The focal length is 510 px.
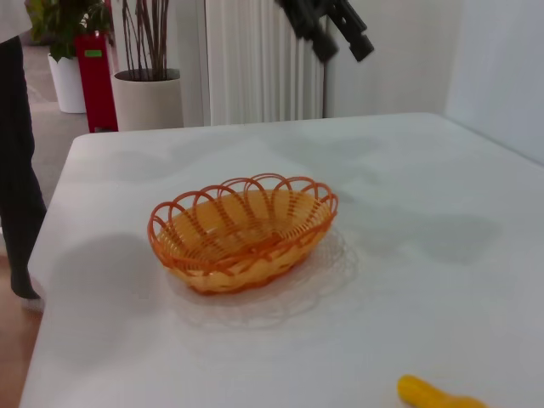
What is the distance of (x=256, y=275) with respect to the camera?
1.278 ft

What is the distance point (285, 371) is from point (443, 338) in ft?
0.370

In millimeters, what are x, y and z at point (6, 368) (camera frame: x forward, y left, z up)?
(1324, 691, -417)

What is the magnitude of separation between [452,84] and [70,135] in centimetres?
265.6

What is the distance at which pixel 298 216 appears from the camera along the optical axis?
0.478 meters

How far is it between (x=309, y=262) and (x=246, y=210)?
86 millimetres

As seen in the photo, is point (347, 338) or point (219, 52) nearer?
point (347, 338)

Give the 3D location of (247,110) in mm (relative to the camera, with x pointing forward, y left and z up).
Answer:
(1852, 107, 342)

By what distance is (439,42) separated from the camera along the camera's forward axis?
968mm

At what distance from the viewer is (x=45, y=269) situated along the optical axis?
1.450ft

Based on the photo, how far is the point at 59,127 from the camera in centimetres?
320.6

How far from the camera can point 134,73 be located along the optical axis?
9.167 feet

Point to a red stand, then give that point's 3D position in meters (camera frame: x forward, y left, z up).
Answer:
(95,82), at (3.026, 1.060, 0.718)

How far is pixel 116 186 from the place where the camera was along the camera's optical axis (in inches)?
23.98

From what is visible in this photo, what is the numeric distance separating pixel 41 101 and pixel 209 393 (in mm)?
3984

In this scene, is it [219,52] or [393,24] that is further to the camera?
[219,52]

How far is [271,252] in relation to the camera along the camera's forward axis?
15.61 inches

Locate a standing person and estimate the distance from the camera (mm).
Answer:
[18, 162], 1333 mm

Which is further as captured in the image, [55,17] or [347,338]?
[55,17]
